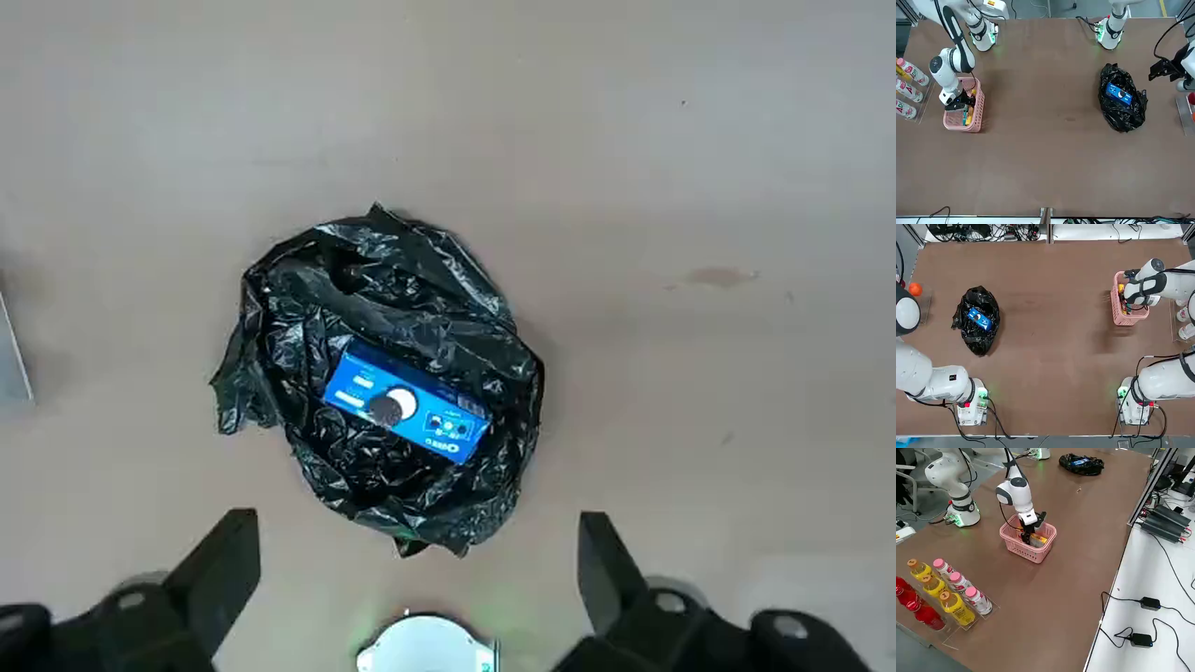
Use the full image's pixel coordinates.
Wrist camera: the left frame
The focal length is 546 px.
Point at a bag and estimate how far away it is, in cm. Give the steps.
Pixel: (380, 435)
Edge pixels: (247, 270), (525, 465)
Span in pixels = sqrt((525 - 247)**2 + (465 - 270)**2) = 340 px
Physical span ~ 36.9 cm
Depth = focal length * physical span / span in pixels = 546 * 36.9 / 340 = 59.3 cm
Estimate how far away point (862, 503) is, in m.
0.698
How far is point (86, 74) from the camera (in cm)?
53.4
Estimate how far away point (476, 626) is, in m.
0.746
